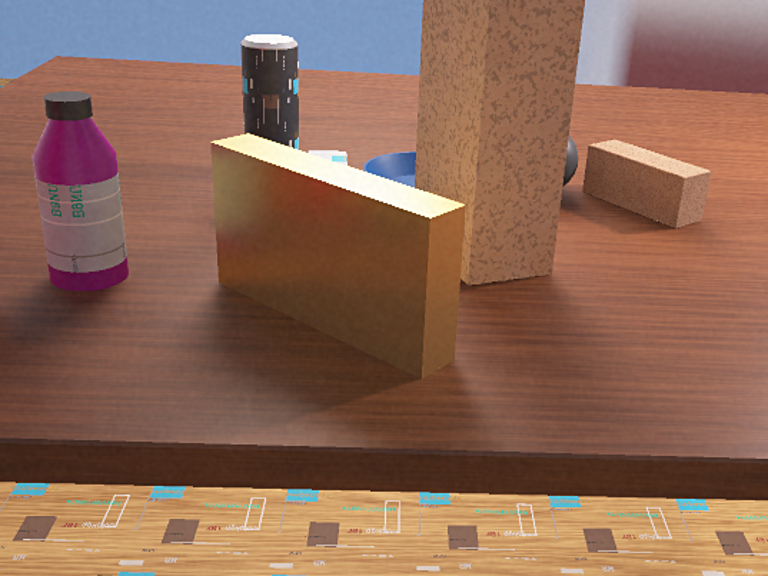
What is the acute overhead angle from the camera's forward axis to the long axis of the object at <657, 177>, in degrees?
Approx. 37 degrees.
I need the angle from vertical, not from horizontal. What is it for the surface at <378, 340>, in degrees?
Approx. 0 degrees.
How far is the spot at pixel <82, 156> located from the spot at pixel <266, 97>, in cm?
Approx. 27 cm.
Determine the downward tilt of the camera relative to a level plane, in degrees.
Approx. 25 degrees.
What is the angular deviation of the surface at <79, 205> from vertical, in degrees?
Approx. 0 degrees.
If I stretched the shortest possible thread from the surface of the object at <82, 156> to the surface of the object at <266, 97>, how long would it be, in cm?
Approx. 22 cm.
